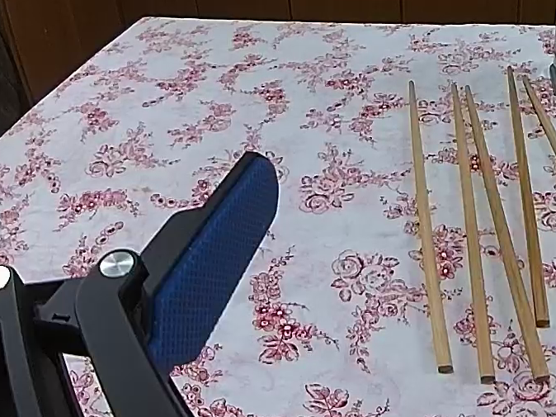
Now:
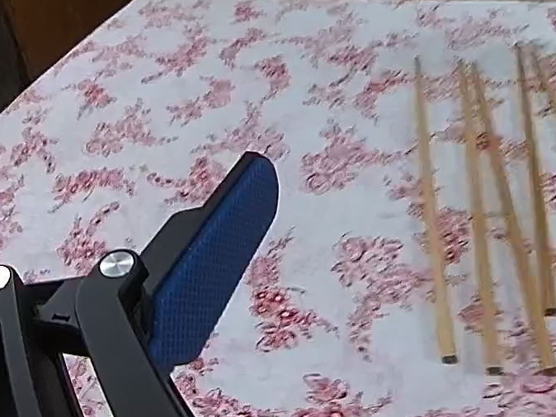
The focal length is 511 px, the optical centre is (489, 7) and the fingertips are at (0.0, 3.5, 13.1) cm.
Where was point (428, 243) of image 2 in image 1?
[424, 260]
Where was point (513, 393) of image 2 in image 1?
[507, 401]
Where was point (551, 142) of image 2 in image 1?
[542, 162]
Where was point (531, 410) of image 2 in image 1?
out of view
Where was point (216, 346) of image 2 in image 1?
[220, 359]
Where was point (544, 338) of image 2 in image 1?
[536, 349]
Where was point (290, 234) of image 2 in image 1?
[291, 252]
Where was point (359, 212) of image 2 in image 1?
[357, 231]
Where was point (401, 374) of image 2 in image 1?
[399, 384]
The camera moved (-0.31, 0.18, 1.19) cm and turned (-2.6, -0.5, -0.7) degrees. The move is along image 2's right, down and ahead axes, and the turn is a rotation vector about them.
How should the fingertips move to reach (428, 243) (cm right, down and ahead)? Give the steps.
Match in image 1: (424, 260)
Lens distortion: too large to triangulate
Estimated depth: about 24.5 cm
Right of the camera: about -3.2 cm
Down from the camera: about 12.3 cm
From the fingertips = (right, down, depth) - fingertips = (-3.2, 12.3, 24.5) - (0.0, 3.5, 13.1) = (-3.2, 8.8, 11.4) cm
Between the fingers? no
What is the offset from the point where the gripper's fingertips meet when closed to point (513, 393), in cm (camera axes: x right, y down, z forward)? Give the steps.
Match in image 1: (507, 401)
Lens distortion: too large to triangulate
Estimated depth: about 16.6 cm
Right of the camera: about 1.0 cm
Down from the camera: about 15.9 cm
From the fingertips = (right, down, depth) - fingertips = (1.0, 15.9, 16.6) - (0.0, 3.5, 13.1) = (1.0, 12.4, 3.5) cm
Between the fingers? no
